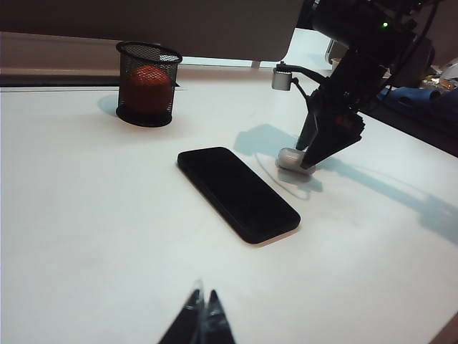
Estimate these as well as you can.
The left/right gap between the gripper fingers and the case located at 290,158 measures 8.4 cm to the right.
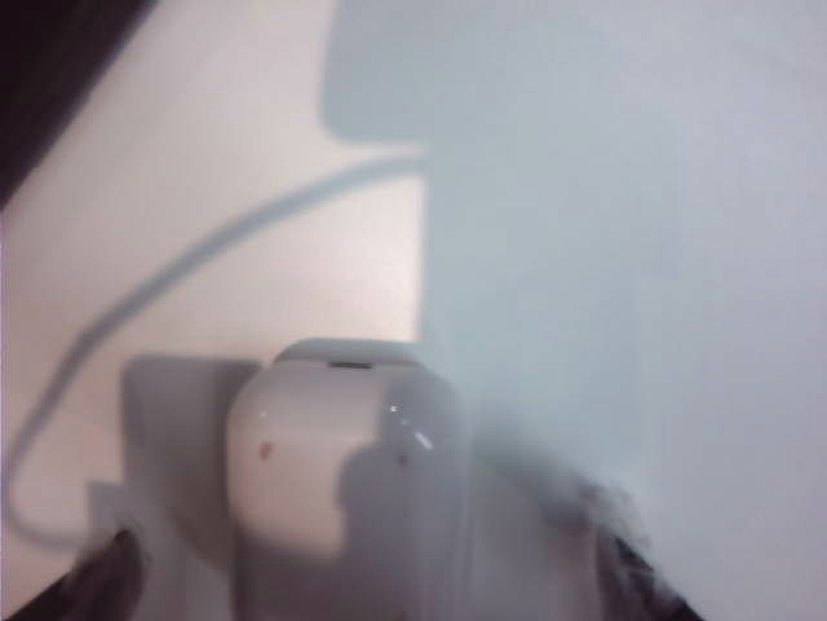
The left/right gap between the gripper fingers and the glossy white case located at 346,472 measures 0.3 cm to the left.
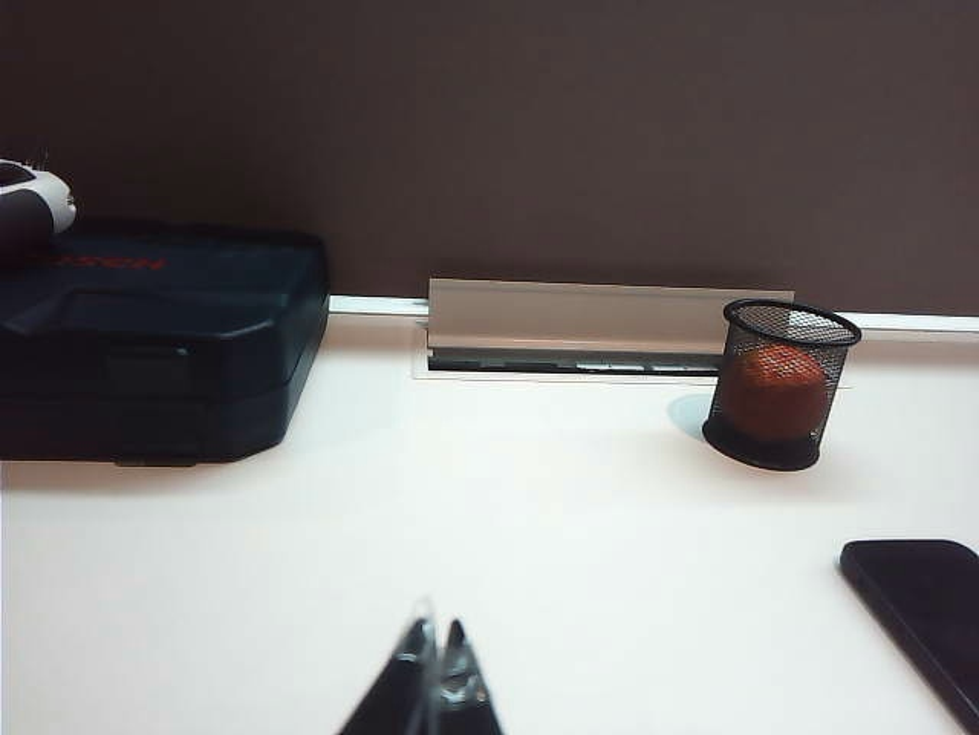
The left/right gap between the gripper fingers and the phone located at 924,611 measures 21.8 cm to the right.
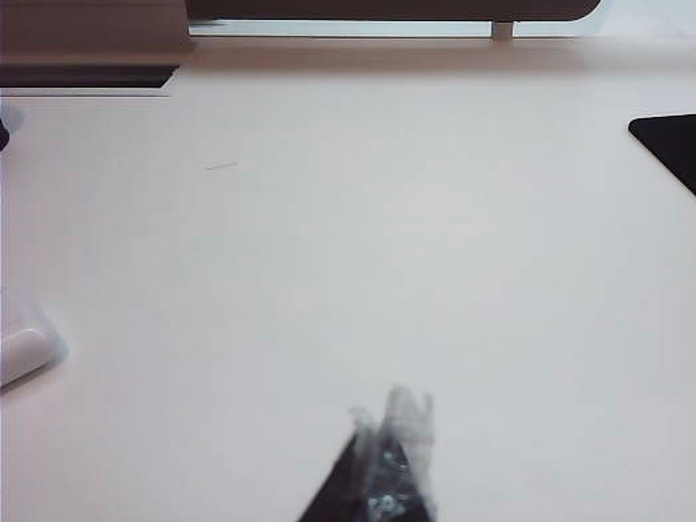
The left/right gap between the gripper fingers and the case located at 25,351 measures 17.0 cm to the left.
